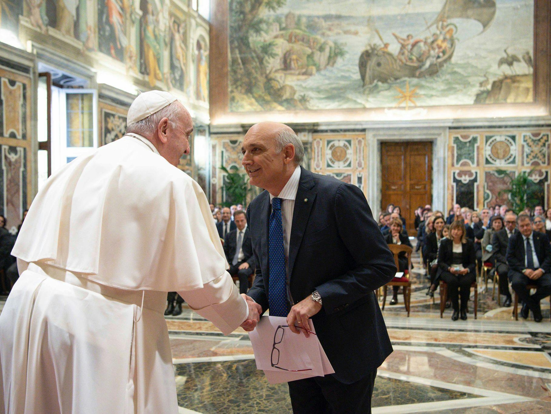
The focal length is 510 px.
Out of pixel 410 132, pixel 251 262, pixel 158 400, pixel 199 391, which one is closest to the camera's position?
pixel 158 400

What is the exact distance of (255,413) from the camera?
3.62 m

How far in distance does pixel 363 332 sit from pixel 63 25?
33.1 feet

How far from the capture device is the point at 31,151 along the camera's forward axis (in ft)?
30.5

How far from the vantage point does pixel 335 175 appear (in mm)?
17309

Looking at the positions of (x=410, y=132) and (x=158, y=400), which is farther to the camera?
(x=410, y=132)

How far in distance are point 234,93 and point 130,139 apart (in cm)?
1629

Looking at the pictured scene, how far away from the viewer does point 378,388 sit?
4061 mm

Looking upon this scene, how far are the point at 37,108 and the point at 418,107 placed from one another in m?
11.8

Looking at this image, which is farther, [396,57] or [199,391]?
[396,57]

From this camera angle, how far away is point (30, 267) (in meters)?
1.92

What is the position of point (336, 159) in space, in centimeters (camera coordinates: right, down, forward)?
(207, -161, 1718)

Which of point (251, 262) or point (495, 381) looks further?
point (251, 262)

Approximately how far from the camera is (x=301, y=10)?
17499 mm

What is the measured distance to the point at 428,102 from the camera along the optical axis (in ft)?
54.9

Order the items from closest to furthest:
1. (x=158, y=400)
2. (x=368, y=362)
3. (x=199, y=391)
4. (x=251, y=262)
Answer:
(x=158, y=400)
(x=368, y=362)
(x=199, y=391)
(x=251, y=262)

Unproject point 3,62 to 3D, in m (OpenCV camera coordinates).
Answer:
(-4.58, -2.43, 8.57)

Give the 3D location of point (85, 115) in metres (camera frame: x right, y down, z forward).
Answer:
(-4.14, -1.99, 11.07)

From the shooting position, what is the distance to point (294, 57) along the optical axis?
17.5 meters

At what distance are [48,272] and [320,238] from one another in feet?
3.51

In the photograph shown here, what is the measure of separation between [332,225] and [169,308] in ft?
18.2

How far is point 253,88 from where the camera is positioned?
58.2 feet

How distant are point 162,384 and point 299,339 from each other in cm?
64
